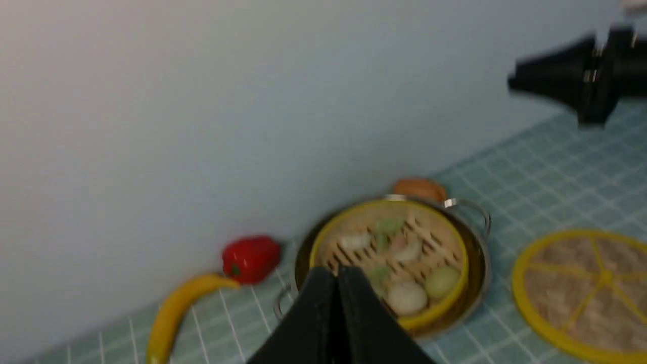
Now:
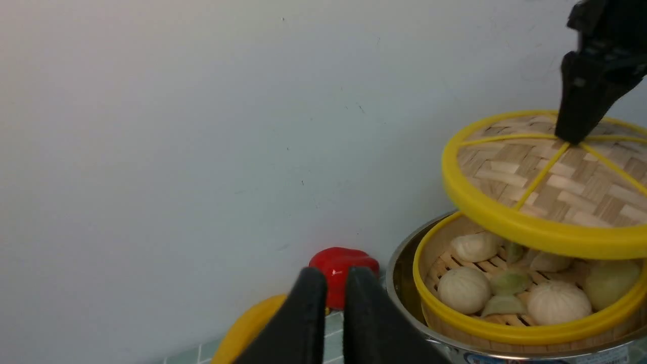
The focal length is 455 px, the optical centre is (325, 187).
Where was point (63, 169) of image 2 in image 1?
out of view
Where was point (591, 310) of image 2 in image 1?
[427, 303]
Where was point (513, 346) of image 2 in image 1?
hidden
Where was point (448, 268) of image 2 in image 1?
[335, 255]
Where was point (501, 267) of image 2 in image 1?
[372, 257]
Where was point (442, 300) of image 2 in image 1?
hidden
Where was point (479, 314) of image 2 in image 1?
hidden
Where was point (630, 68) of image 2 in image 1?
moved
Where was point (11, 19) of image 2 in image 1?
out of view
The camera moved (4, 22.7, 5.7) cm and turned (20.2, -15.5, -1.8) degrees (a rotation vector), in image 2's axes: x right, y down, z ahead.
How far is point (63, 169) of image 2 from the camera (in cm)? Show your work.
Same point in image 1: out of view, so can't triangulate
Depth: about 52.5 cm
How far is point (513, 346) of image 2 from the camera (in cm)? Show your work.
Same point in image 1: hidden, so can't triangulate
Depth: about 37.8 cm
